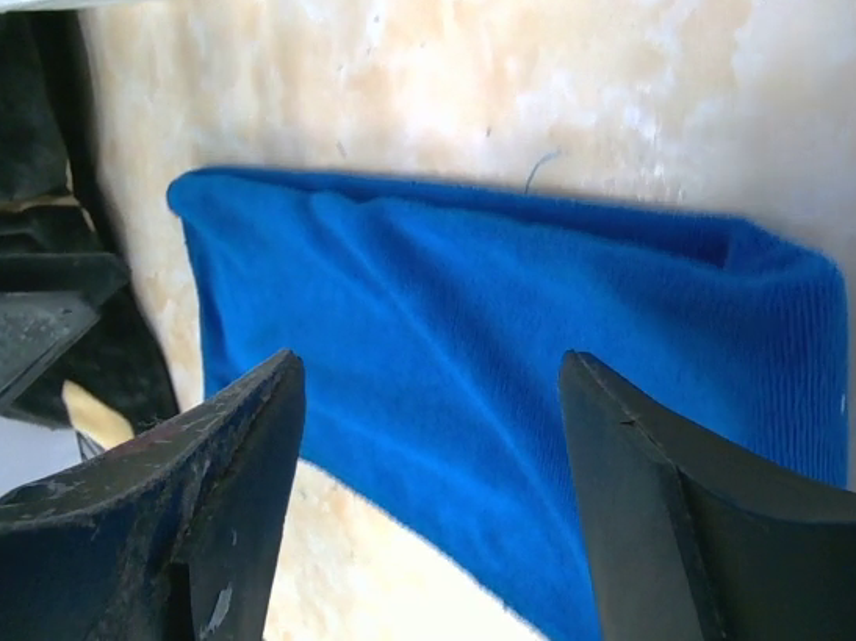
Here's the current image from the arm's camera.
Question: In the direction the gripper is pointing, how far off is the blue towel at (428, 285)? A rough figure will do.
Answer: I'd say 7 centimeters.

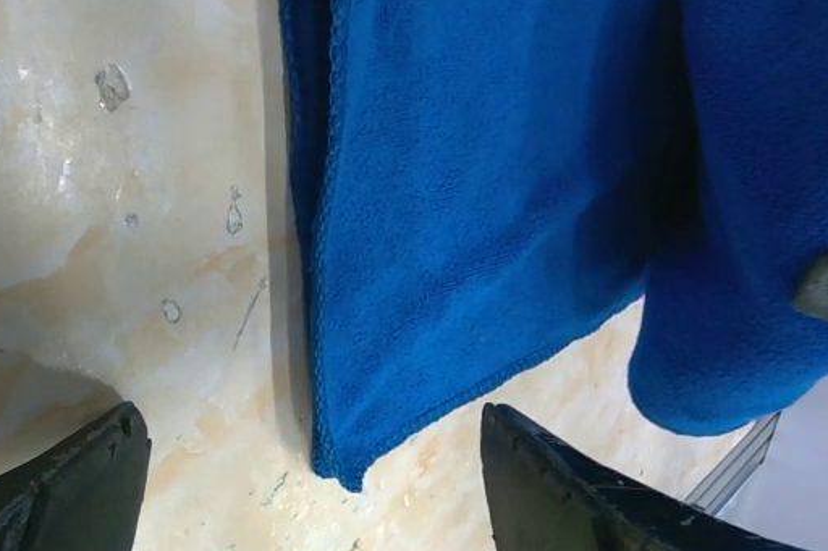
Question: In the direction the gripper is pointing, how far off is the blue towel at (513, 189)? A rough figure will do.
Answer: I'd say 9 centimeters.

